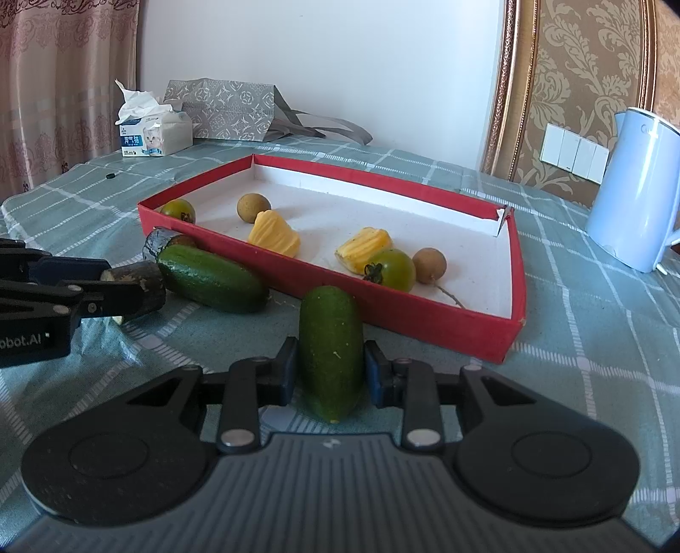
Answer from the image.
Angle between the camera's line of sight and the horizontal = 36°
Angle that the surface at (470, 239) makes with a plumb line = 87°
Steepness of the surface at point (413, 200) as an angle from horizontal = 68°
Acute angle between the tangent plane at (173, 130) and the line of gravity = 2°
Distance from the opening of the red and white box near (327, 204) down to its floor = 0.03m
